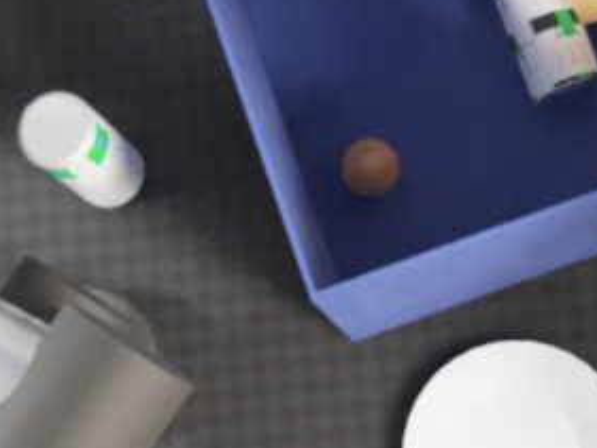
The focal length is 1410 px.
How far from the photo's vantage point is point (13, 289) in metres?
0.937

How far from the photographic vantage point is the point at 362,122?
1078mm

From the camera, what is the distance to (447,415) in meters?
1.019

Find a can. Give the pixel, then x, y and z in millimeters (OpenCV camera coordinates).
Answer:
(79, 149), at (-146, -49, 968)

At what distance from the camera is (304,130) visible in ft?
3.555

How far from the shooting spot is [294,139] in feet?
3.555

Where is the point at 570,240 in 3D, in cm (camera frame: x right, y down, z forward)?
(18.2, 1.1, 93.8)

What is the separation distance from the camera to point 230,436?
1.050 m

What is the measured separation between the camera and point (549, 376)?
1.011 m

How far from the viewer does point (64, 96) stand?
97.8cm

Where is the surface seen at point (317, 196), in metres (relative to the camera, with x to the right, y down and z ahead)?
(0.015, -0.021, 1.072)

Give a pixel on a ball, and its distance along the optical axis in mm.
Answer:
[370,168], 1027 mm
